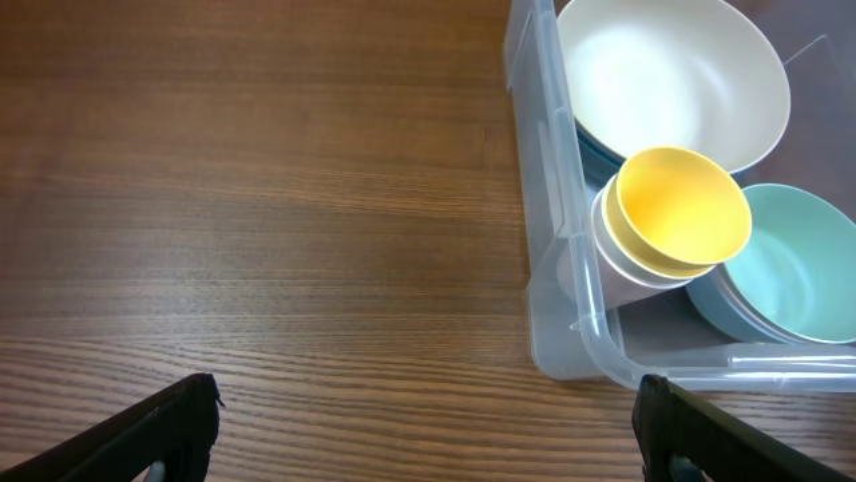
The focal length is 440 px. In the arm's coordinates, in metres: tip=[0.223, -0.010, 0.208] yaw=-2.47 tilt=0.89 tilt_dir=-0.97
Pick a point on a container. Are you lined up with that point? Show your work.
Container: pixel (652, 336)
Spot straight below the gripper: (400, 428)
Error right in the image ≈ 0.195 m
Error up in the image ≈ 0.067 m
Image right, in the arm's axes = (cos(yaw), sin(yaw)) = (cos(-2.47), sin(-2.47)) = (-0.783, -0.622)
Image up, in the arm's axes = (-sin(yaw), cos(yaw)) = (0.622, -0.783)
Move = error right × image right + error up × image up = 0.195 × (-0.783, -0.622) + 0.067 × (0.622, -0.783) = (-0.111, -0.174) m
New position = tip + move = (0.223, -0.010) + (-0.111, -0.174) = (0.112, -0.184) m
Distance to move = √((-0.111)² + (-0.174)²) = 0.206 m
Lined up (within 0.02 m)? 0.206 ≥ 0.02, so no
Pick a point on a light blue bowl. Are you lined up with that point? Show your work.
Light blue bowl: pixel (789, 279)
Spot straight below the gripper: (400, 428)
Error right in the image ≈ 0.306 m
Error up in the image ≈ 0.110 m
Image right, in the arm's axes = (cos(yaw), sin(yaw)) = (cos(-2.47), sin(-2.47)) = (-0.783, -0.622)
Image up, in the arm's axes = (-sin(yaw), cos(yaw)) = (0.622, -0.783)
Move = error right × image right + error up × image up = 0.306 × (-0.783, -0.622) + 0.110 × (0.622, -0.783) = (-0.171, -0.276) m
New position = tip + move = (0.223, -0.010) + (-0.171, -0.276) = (0.052, -0.286) m
Distance to move = √((-0.171)² + (-0.276)²) = 0.325 m
Lined up (within 0.02 m)? 0.325 ≥ 0.02, so no
